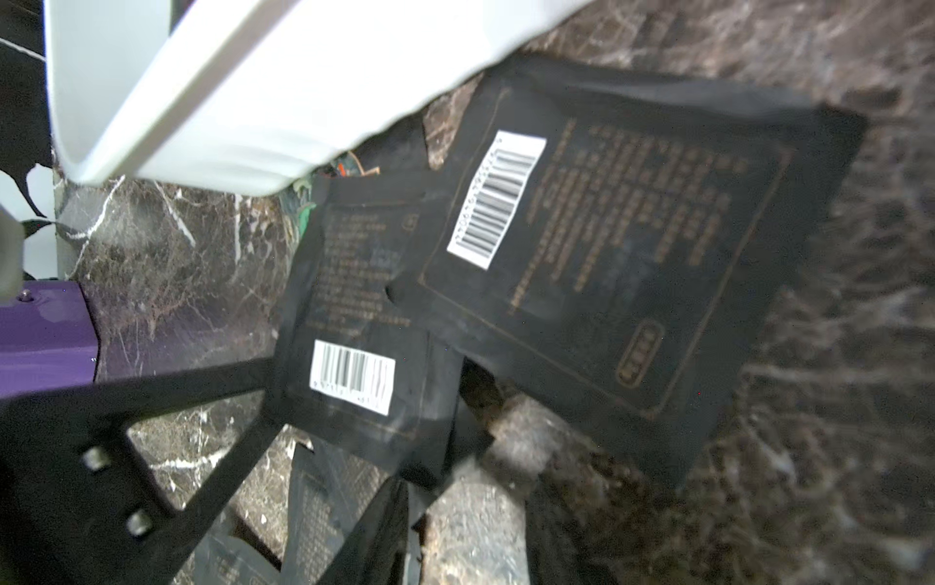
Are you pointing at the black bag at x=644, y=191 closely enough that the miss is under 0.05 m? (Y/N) N
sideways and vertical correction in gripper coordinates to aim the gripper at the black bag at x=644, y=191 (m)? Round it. right 0.04 m / up 0.07 m
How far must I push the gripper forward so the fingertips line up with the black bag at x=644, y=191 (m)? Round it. 0.02 m
